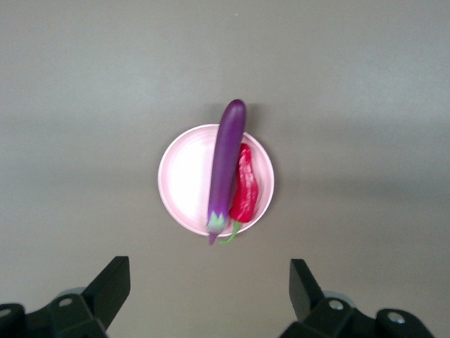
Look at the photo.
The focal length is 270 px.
In standard image coordinates, where y grows downward, which of the red chili pepper located at (247, 191) or the purple eggplant has the smaller y value? -> The purple eggplant
With y pointing up, when moving the mouse from the red chili pepper located at (247, 191) to the purple eggplant, is the vertical offset negative or positive? -> Positive
